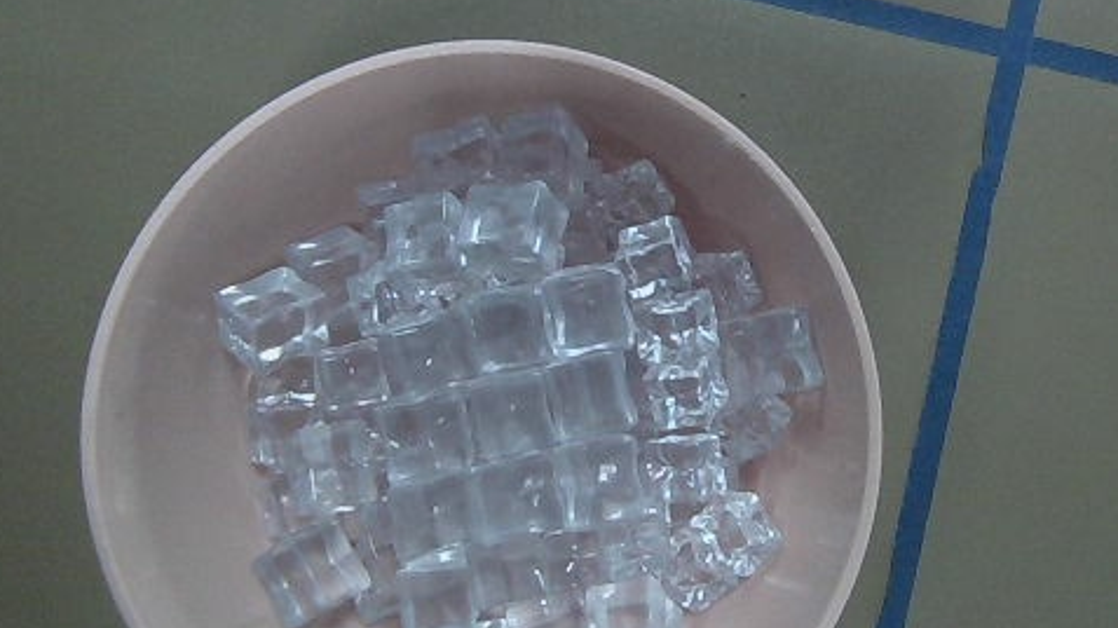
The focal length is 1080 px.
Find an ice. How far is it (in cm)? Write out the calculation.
Location: (312, 570)
Opposite edges: (269, 596), (353, 549)
Size in pixels = √((353 − 269)² + (596 − 549)²) = 96 px
True size ≈ 2.7 cm
Depth = focal length × true size ÷ size in pixels = 1080 × 2.7 ÷ 96 = 30.4 cm
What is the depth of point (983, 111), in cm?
37.9
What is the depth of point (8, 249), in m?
0.37
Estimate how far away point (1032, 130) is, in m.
0.38
